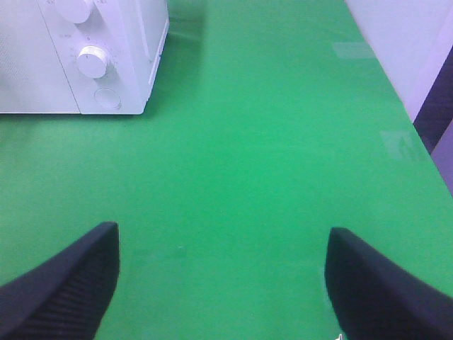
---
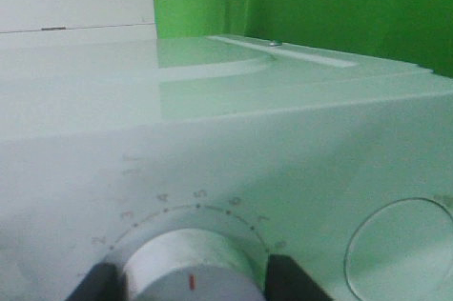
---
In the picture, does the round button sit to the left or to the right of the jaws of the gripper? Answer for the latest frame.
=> right
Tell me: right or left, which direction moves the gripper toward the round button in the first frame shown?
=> left
